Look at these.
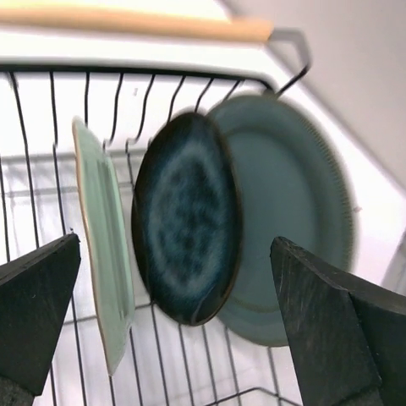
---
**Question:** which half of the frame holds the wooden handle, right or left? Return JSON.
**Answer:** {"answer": "left"}

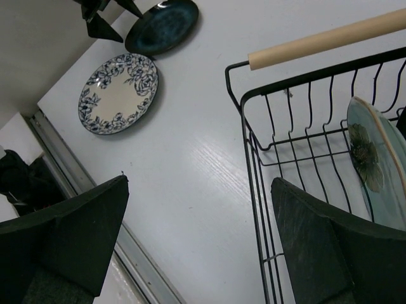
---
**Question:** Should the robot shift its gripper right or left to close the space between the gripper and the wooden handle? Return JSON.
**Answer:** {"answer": "right"}

